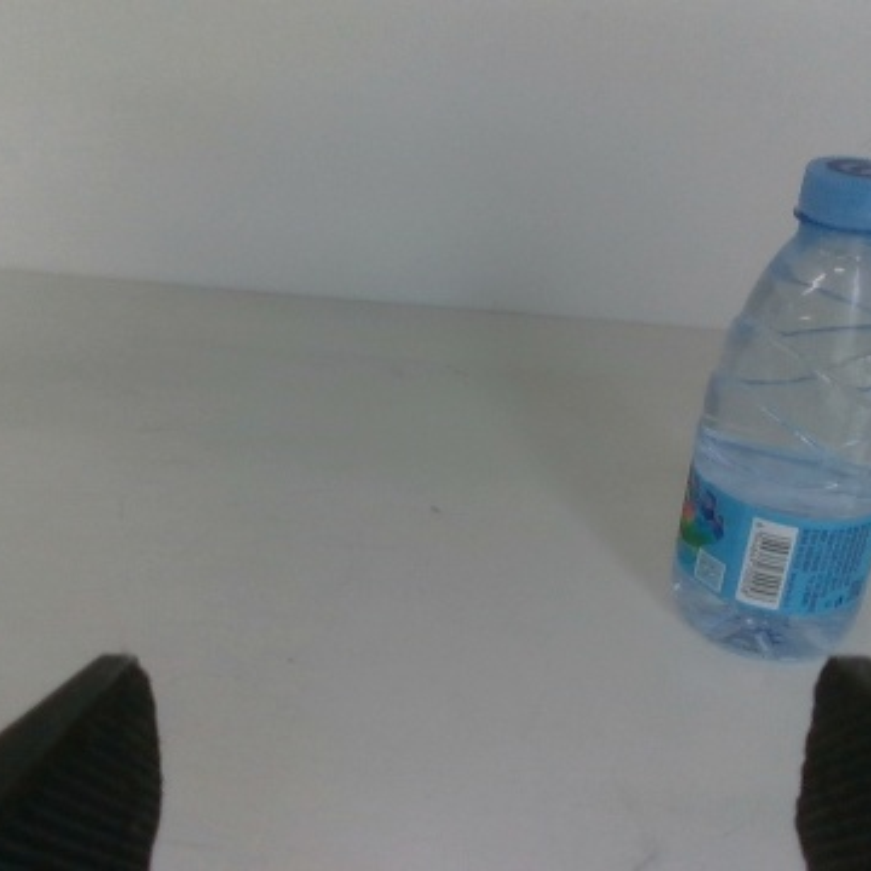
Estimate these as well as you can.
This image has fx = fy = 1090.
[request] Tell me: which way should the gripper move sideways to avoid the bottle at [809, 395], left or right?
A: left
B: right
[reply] A
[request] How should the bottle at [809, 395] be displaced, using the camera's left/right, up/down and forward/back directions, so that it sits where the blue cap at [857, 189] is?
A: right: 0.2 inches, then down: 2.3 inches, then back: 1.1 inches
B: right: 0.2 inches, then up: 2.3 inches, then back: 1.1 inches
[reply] B
